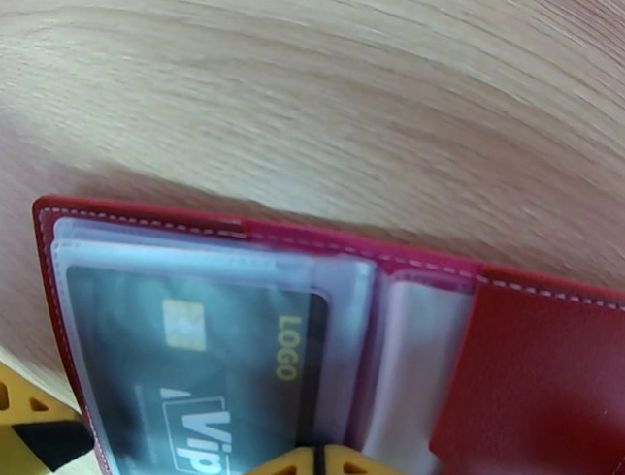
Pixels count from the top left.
> What distance separates the surface at column 340, row 156 from the sleeved credit card at column 204, row 362? Answer in cm.
5.0 cm.
> For my depth test, please say which of the surface at column 260, row 462 and the surface at column 340, row 156 is the farther object.
The surface at column 260, row 462.
> Estimate how far from the lens the sleeved credit card at column 204, row 362 is. Answer in cm.
8.2 cm.
> Could you estimate how far the surface at column 209, row 270 is from the camera? Answer in cm.
7.6 cm.
> Estimate how far the surface at column 305, row 101 lies from the surface at column 447, row 179 in the physical scene. Answer in cm.
2.8 cm.
